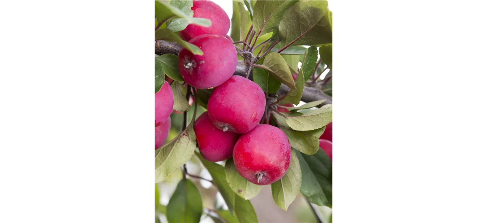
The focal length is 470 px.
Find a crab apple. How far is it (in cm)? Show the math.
Position in the image: (262, 155)
Edge pixels: (248, 181), (277, 127)
Span in the image = sqrt((277 - 248)^2 + (181 - 127)^2) = 61 px
True span: about 3.6 cm
Depth = focal length * true span / span in the image = 470 * 3.6 / 61 = 27.7 cm
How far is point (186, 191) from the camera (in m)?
0.375
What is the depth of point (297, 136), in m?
0.303
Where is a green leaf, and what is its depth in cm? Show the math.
Position in the image: (220, 182)
Edge pixels: (197, 153), (233, 215)
Span in the image = sqrt((233 - 197)^2 + (215 - 153)^2) = 72 px
True span: about 5.5 cm
Depth = focal length * true span / span in the image = 470 * 5.5 / 72 = 35.9 cm
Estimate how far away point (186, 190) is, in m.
0.375
